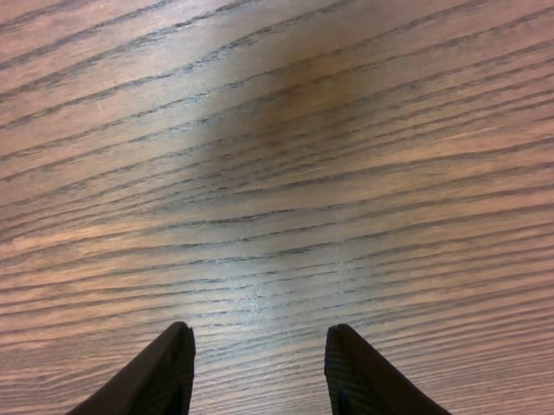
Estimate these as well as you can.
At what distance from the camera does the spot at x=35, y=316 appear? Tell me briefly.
Depth: 16.3 centimeters.
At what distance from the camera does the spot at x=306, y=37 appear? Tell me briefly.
Depth: 12.0 centimeters.
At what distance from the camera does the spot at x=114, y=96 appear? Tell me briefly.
Depth: 12.5 centimeters.
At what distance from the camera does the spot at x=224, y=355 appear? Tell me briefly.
Depth: 17.6 centimeters.
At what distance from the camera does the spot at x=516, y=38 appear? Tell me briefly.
Depth: 12.3 centimeters.
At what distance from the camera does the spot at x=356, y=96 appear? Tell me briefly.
Depth: 12.9 centimeters.
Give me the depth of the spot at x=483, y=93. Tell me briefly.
Roughly 13.0 centimeters from the viewpoint.
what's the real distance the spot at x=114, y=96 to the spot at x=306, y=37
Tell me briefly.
Roughly 6.7 centimeters.
